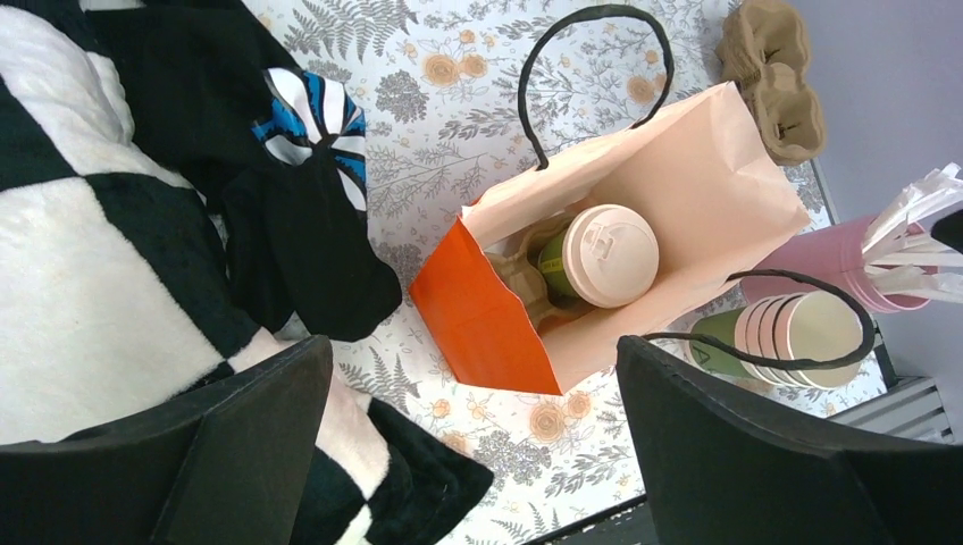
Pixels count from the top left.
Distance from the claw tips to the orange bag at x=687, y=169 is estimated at 12 inches.
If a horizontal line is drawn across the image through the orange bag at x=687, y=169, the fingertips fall below it.
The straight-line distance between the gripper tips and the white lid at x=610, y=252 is 12 inches.
